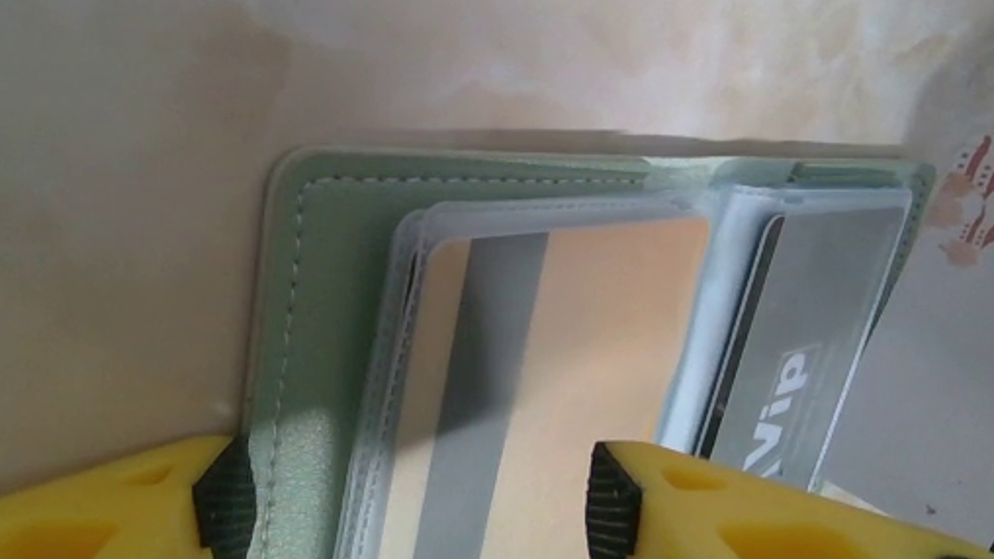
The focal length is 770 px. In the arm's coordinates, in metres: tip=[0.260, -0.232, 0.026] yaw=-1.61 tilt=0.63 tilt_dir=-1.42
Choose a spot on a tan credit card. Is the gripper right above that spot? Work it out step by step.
Tan credit card: at (584, 364)
Spot straight below the gripper: (405, 461)
Gap right in the image ≈ 0.031 m
Gap up in the image ≈ 0.003 m
Image right, in the arm's axes = (cos(yaw), sin(yaw)) = (cos(-1.61), sin(-1.61)) = (-0.039, -0.999)
Image up, in the arm's axes = (-sin(yaw), cos(yaw)) = (0.999, -0.039)
Move = gap right * image right + gap up * image up = 0.031 * (-0.039, -0.999) + 0.003 * (0.999, -0.039) = (0.002, -0.031) m
Target = tip + move = (0.260, -0.232) + (0.002, -0.031) = (0.262, -0.263) m
Distance to move = sqrt(0.002^2 + (-0.031)^2) = 0.031 m
Lined up (within 0.02 m)? 0.031 >= 0.02, so no
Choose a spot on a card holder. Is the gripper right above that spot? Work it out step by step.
Card holder: at (314, 305)
Spot straight below the gripper: (405, 461)
Gap right in the image ≈ -0.008 m
Gap up in the image ≈ 0.022 m
Image right, in the arm's axes = (cos(yaw), sin(yaw)) = (cos(-1.61), sin(-1.61)) = (-0.039, -0.999)
Image up, in the arm's axes = (-sin(yaw), cos(yaw)) = (0.999, -0.039)
Move = gap right * image right + gap up * image up = -0.008 * (-0.039, -0.999) + 0.022 * (0.999, -0.039) = (0.022, 0.007) m
Target = tip + move = (0.260, -0.232) + (0.022, 0.007) = (0.282, -0.225) m
Distance to move = sqrt(0.022^2 + 0.007^2) = 0.023 m
Lined up (within 0.02 m)? 0.023 >= 0.02, so no
